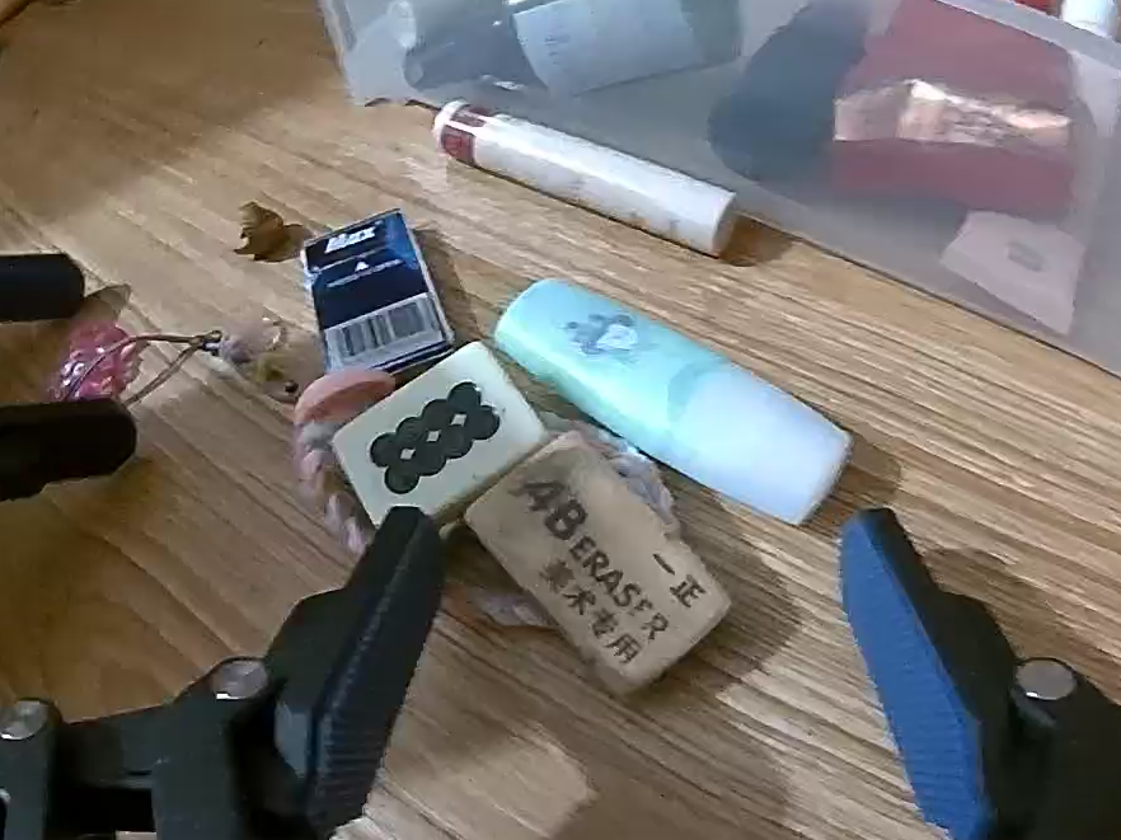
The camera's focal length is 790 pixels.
the dark bottle located at (600, 15) distance from the Max staple box located at (378, 289) (cm)	8
width of the mahjong-tile keychain (cm)	3
the mint-green tube located at (676, 397) ↔ the mahjong-tile keychain located at (435, 435) distance (cm)	4
distance camera to the red cap (cm)	20
distant one of the mahjong-tile keychain, the Max staple box	Max staple box
the mint-green tube range from camera (cm)	14
